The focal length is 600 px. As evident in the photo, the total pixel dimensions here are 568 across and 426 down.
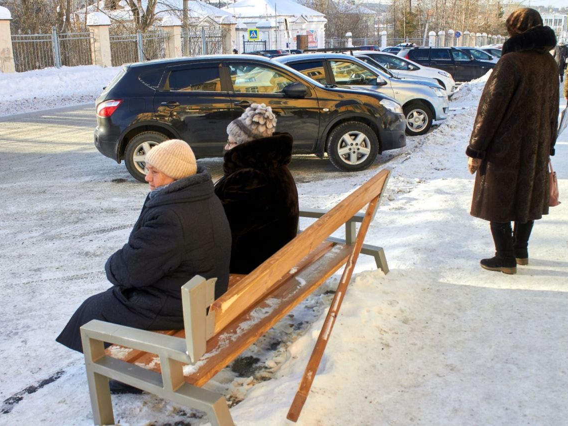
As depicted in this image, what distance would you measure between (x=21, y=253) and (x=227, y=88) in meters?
4.03

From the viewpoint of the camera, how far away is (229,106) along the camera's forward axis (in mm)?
8572

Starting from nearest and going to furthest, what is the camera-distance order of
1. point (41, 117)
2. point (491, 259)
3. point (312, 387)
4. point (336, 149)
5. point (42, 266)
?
point (312, 387), point (491, 259), point (42, 266), point (336, 149), point (41, 117)

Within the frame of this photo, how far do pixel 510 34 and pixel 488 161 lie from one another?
863mm

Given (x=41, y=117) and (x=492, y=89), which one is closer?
(x=492, y=89)

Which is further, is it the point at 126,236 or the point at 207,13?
the point at 207,13

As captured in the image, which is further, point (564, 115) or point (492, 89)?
point (564, 115)

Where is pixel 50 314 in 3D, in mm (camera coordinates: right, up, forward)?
(-1683, -731, 4346)

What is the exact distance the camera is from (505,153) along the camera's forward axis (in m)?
4.08

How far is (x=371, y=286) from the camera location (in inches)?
161

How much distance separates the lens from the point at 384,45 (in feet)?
174

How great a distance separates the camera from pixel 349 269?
330cm

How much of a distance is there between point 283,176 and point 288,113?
17.0 feet

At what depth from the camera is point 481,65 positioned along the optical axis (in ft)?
84.7

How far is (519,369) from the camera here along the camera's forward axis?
3.10 meters

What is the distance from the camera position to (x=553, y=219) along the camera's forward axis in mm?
5654

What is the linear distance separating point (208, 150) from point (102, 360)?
6.17 m

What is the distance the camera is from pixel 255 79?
8.86 meters

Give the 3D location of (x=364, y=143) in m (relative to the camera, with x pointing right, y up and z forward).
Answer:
(1.20, 1.04, 9.01)

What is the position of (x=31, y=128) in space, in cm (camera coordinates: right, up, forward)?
(-612, 206, 1461)

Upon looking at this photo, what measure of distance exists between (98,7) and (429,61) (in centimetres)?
1996

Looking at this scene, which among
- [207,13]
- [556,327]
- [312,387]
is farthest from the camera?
[207,13]

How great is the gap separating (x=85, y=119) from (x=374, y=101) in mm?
10206
